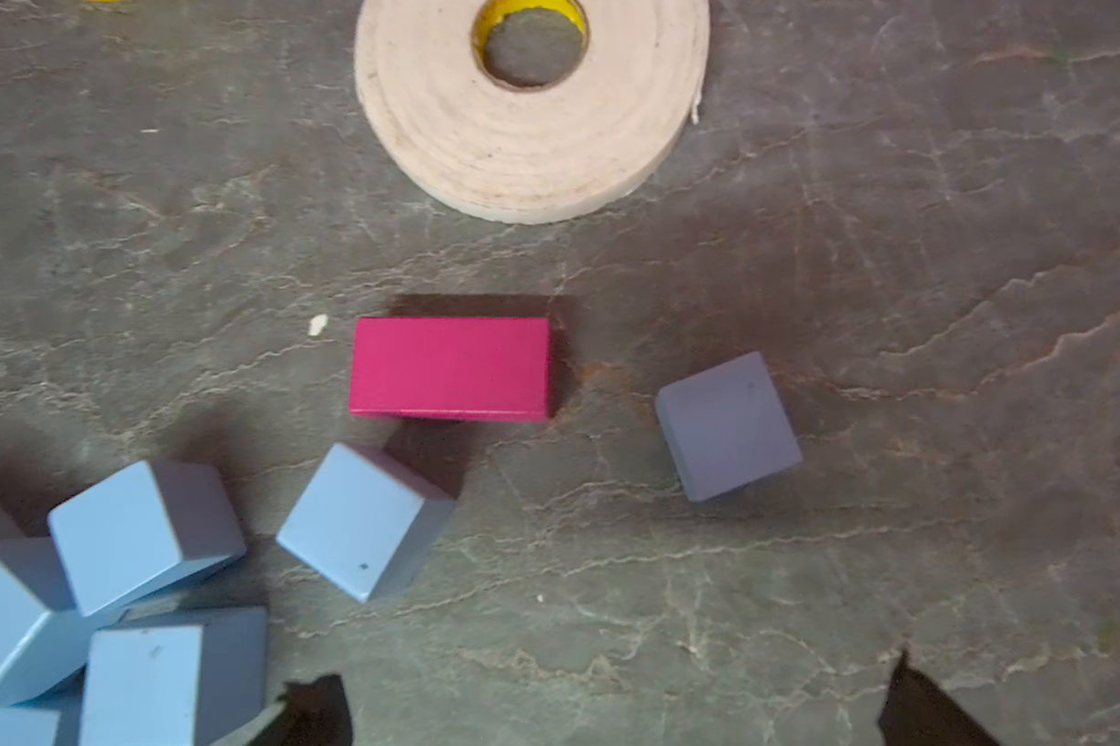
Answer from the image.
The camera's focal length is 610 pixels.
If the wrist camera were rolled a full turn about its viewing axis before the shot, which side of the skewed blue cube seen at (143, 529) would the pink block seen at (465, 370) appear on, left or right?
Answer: right
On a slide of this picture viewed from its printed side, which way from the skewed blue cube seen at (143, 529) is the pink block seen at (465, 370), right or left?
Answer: right
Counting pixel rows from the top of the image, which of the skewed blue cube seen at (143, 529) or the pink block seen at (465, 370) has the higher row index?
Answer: the skewed blue cube
